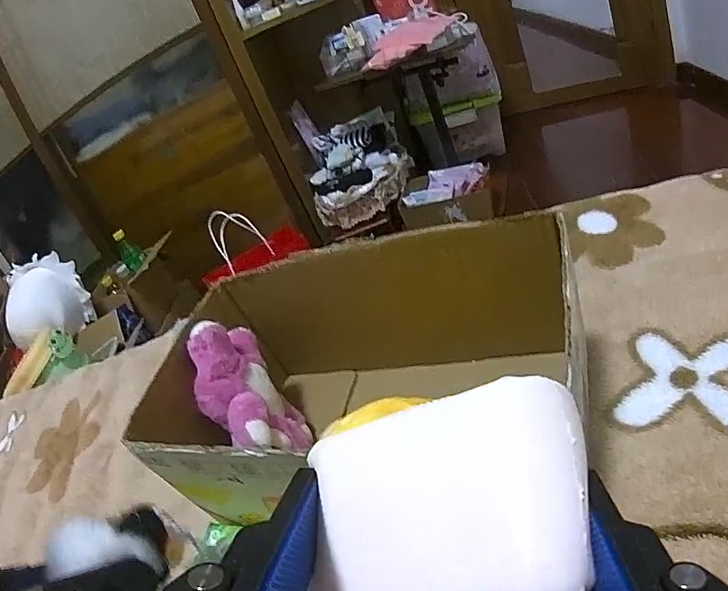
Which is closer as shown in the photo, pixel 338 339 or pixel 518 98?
pixel 338 339

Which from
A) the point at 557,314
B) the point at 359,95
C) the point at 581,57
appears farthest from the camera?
the point at 581,57

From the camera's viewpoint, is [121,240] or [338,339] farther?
[121,240]

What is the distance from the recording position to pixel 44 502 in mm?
435

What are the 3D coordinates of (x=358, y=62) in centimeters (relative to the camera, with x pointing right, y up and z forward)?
(-3.4, 61.1, 121.7)

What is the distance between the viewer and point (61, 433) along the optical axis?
1.709 ft

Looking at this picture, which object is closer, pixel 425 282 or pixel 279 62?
pixel 425 282

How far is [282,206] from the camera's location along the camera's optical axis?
151.5 cm

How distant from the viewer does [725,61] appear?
4.429ft

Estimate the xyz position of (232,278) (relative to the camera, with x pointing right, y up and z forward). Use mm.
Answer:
(-94, 13, 348)

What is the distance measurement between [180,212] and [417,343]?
4.591ft

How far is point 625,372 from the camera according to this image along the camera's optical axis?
0.277m

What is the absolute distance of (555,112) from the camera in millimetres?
1810

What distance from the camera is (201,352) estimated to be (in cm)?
30.2

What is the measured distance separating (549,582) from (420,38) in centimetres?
116.4

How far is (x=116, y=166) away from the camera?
1.447 m

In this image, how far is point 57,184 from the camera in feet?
4.477

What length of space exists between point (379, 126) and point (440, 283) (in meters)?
1.250

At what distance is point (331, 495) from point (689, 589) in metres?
0.078

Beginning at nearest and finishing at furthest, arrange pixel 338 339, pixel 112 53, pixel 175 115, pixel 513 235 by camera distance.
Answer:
pixel 513 235 < pixel 338 339 < pixel 112 53 < pixel 175 115

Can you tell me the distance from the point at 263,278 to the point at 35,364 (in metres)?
0.786

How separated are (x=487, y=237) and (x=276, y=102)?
1.201 m

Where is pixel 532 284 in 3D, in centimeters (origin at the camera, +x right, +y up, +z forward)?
(9.7, 0.7, 27.9)
